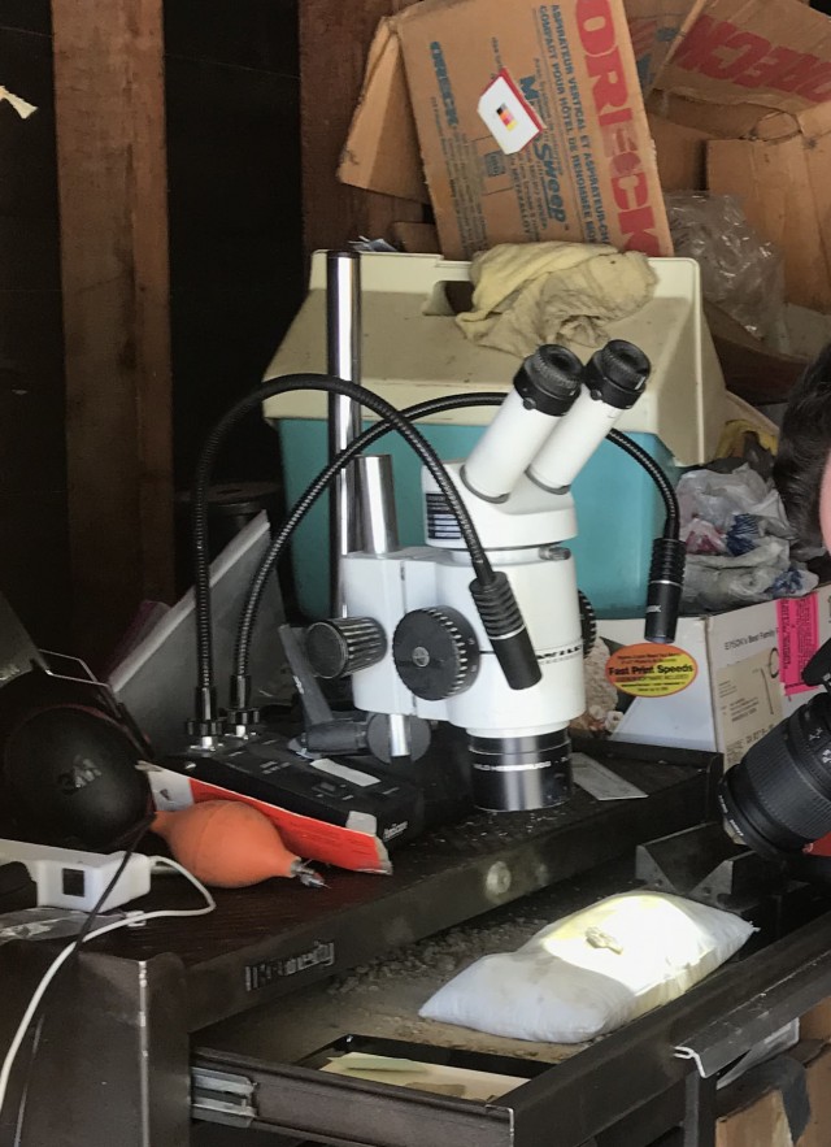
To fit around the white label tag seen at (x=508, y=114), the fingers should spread 0.05 m.
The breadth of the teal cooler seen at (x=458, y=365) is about 0.41 m.
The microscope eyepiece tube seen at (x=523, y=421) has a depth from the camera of 1.49 m.
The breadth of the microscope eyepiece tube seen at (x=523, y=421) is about 0.04 m.
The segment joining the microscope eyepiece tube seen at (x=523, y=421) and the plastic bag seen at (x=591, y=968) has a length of 0.38 m.
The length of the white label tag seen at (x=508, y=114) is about 0.07 m.
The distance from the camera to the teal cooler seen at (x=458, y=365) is 1.94 m.
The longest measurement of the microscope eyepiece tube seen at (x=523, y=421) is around 0.12 m.
